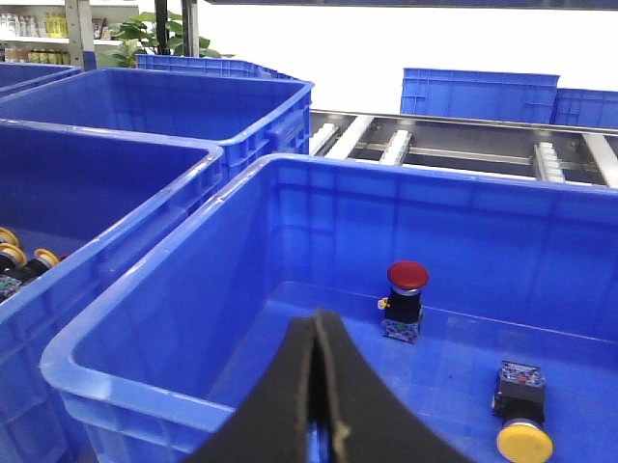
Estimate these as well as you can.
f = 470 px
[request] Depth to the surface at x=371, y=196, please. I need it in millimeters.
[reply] Looks like 455 mm.
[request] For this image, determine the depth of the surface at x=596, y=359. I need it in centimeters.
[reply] Maybe 43.2 cm.
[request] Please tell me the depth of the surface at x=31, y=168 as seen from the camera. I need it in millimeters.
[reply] Maybe 582 mm.
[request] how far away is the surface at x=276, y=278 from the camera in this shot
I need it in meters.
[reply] Around 0.522 m.
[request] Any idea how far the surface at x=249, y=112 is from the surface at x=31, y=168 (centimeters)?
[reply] It's about 34.8 cm.
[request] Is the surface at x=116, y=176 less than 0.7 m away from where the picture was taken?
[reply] yep
